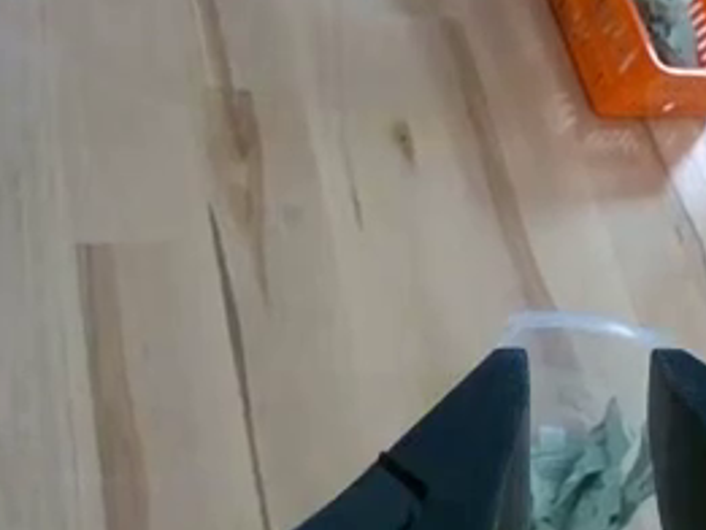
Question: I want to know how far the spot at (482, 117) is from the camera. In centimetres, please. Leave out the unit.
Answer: 38.9

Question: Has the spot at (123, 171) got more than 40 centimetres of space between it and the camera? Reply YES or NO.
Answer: NO

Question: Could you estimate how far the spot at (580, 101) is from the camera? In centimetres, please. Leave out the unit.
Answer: 41.8

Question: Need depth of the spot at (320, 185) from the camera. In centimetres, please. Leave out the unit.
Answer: 34.4

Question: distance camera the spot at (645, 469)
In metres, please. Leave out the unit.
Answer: 0.293

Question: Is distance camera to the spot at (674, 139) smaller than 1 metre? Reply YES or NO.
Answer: YES

